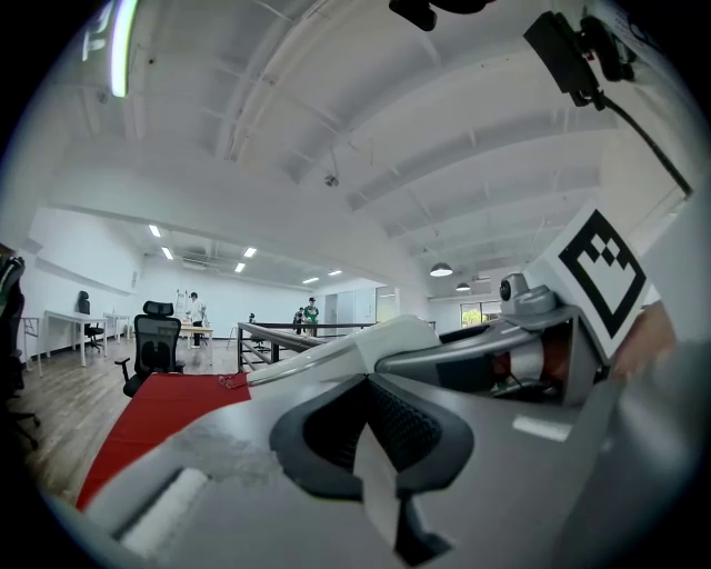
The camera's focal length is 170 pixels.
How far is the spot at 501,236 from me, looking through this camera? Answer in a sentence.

That's 3.51 m.

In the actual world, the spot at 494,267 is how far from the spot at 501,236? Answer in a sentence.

I get 1.59 m.

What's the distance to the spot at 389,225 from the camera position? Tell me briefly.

4.10 m from the camera.

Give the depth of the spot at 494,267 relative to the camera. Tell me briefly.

Roughly 4.70 m.

